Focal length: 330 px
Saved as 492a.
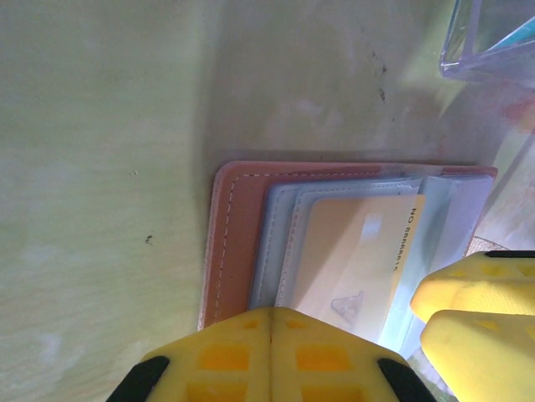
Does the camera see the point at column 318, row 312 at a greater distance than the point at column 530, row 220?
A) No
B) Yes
A
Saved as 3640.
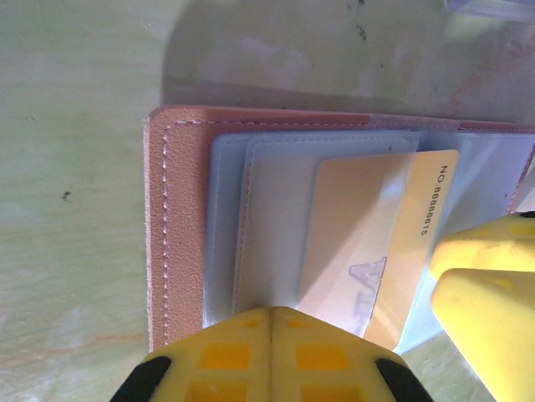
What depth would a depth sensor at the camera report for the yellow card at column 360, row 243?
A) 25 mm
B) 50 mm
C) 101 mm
C
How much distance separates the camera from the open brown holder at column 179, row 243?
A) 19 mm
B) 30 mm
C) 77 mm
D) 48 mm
C
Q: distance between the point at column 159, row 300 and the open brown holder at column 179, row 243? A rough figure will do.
17 mm
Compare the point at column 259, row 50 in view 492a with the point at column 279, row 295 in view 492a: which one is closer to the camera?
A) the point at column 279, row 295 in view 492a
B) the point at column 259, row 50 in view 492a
B
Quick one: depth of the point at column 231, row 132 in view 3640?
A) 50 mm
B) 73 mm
B
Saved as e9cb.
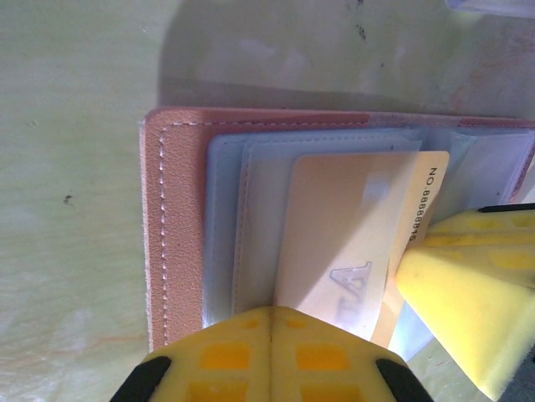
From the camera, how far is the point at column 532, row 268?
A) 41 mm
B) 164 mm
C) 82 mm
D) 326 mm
C
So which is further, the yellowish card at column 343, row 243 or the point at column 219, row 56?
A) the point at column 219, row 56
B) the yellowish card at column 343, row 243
B
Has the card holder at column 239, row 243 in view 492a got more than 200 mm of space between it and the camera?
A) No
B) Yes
A
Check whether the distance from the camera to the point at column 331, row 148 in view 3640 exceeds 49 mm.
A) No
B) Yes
B
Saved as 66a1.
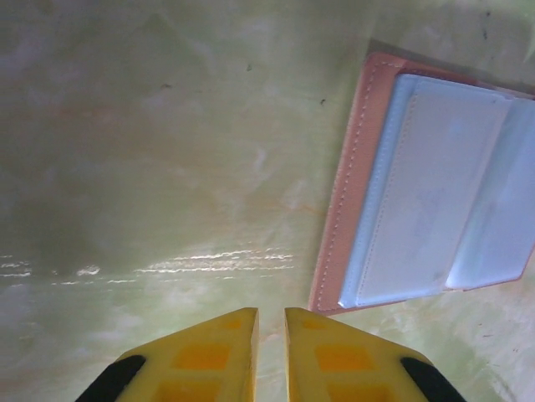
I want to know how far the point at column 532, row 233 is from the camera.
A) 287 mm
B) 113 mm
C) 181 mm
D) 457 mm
C
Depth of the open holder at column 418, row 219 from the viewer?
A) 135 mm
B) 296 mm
A
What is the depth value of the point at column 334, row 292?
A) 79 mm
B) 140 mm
B
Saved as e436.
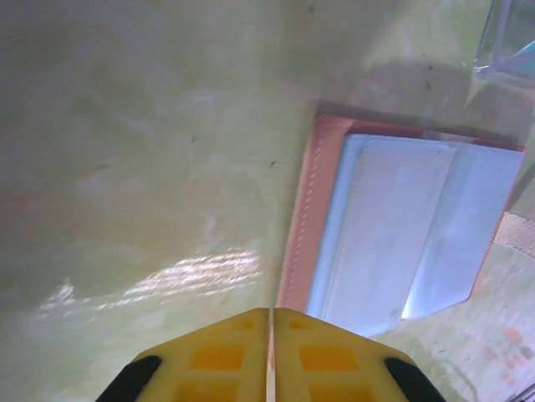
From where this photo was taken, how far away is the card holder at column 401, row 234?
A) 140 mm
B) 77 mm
A
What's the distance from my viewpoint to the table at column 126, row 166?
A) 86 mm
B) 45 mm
A
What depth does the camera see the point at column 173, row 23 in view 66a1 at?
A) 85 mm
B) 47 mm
A
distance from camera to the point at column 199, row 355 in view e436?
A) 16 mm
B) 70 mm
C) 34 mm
B
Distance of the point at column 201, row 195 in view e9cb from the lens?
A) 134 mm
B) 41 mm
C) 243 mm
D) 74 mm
D
